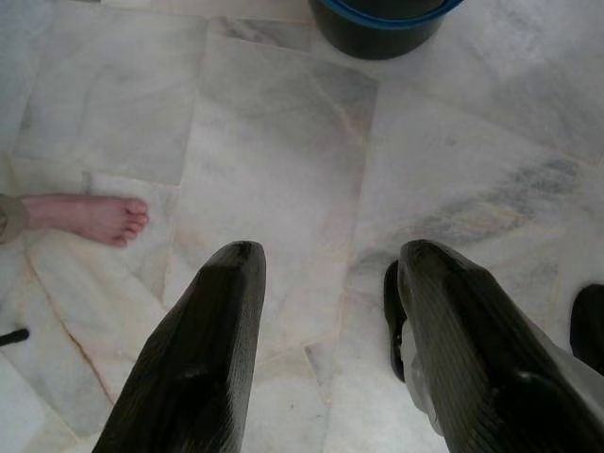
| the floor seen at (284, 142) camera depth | 0.655 m |
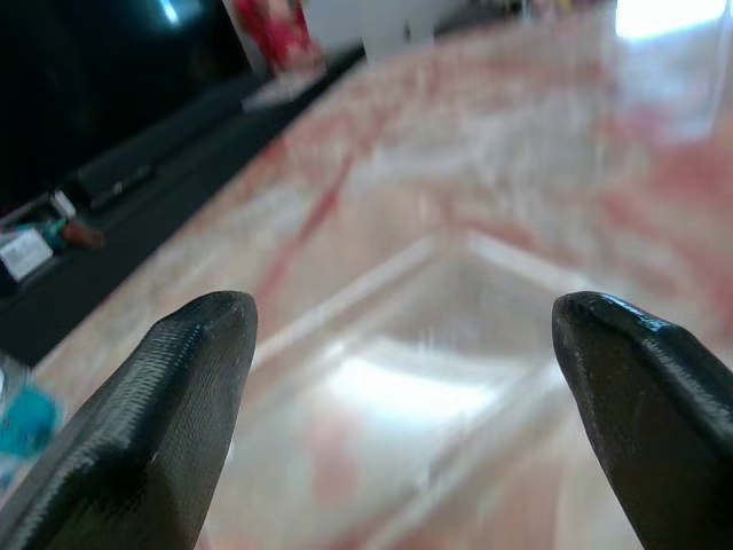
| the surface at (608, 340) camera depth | 0.078 m |
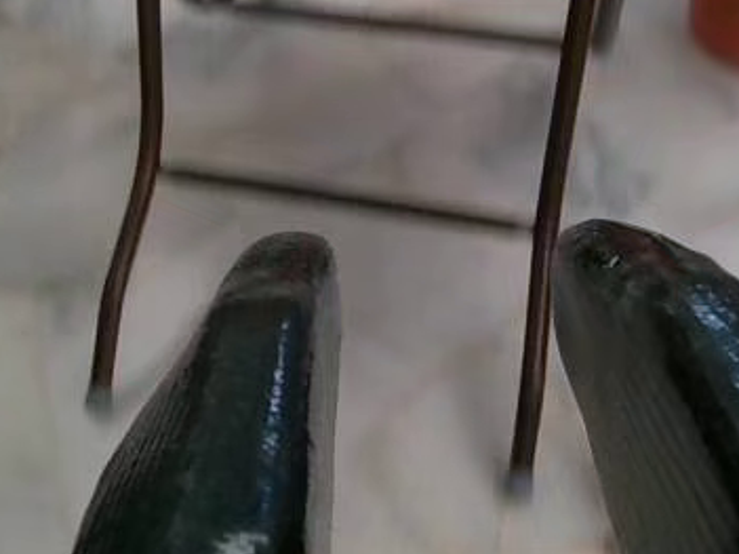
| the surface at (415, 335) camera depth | 0.808 m |
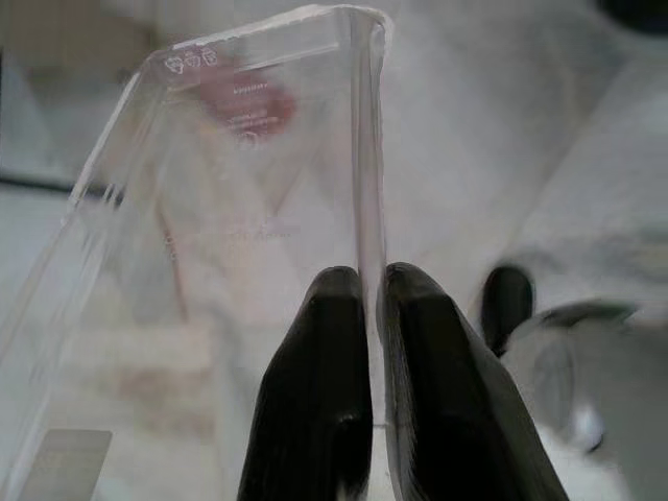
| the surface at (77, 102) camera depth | 0.831 m |
